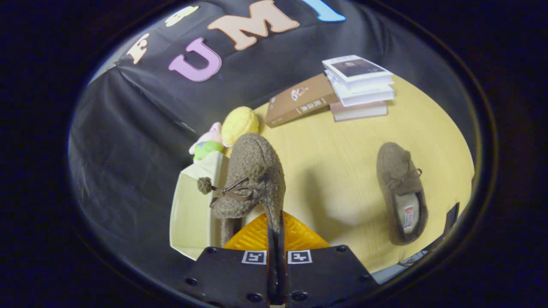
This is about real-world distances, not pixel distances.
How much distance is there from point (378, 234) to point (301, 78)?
0.838 metres

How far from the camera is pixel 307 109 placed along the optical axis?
0.401 metres

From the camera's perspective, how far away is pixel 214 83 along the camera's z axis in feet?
2.119

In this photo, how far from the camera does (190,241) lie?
10.93 inches

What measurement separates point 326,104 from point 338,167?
220 millimetres

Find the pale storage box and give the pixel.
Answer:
(188, 214)

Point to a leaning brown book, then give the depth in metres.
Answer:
[299,99], 0.413 metres

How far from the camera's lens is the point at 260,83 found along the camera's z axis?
2.239 ft

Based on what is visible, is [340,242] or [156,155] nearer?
[340,242]

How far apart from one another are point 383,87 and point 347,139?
22.2cm

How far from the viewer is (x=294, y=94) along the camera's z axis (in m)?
0.452

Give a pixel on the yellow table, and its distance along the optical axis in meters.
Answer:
(334, 170), 0.306 meters

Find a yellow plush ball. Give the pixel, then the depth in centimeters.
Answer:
(240, 123), 46.9 centimeters

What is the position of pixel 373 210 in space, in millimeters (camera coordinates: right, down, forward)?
(193, 118, 216)

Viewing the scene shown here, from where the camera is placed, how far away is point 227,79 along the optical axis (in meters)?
0.640

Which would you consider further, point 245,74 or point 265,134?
point 245,74

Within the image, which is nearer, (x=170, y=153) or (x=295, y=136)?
(x=295, y=136)

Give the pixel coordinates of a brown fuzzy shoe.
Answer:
[252,179]

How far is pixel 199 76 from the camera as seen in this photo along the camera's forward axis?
588 mm

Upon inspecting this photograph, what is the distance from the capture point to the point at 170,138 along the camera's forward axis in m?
0.723

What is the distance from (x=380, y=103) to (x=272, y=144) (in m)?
0.365

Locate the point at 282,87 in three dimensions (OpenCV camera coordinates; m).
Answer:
(0.030, -0.475, 0.716)
